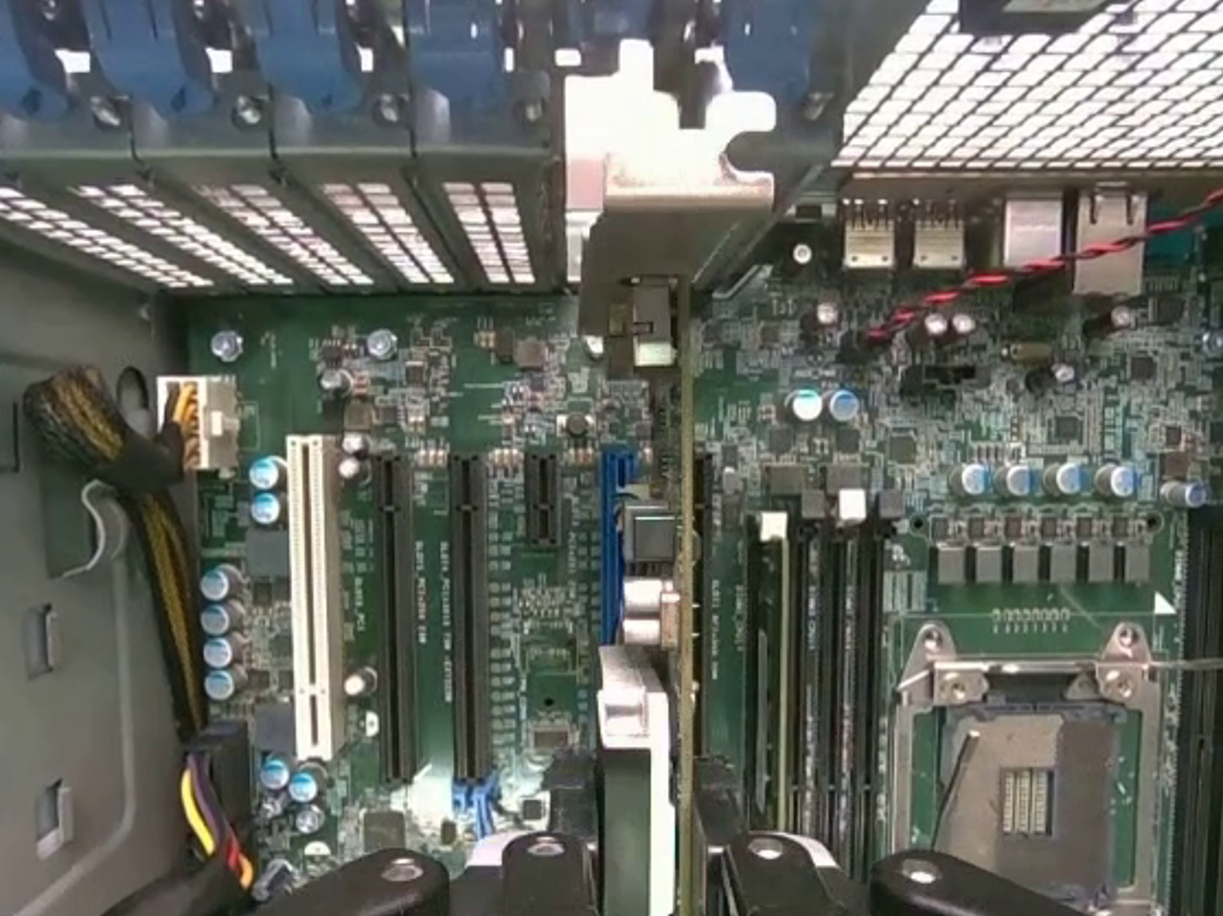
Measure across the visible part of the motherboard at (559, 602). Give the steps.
Physical size ≈ 27.2 cm
Edge pixels: (213, 602), (1184, 602)
Size in pixels = 1184 - 213 = 971 px
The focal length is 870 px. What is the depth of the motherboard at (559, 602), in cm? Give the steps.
Depth = focal length × physical size / size in pixels = 870 × 27.2 / 971 = 24.4 cm
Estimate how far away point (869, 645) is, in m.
0.24
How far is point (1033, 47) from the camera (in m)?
0.14
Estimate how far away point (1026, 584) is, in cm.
24.0
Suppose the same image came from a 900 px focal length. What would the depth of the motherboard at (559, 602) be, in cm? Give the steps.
Depth = focal length × physical size / size in pixels = 900 × 27.2 / 971 = 25.2 cm
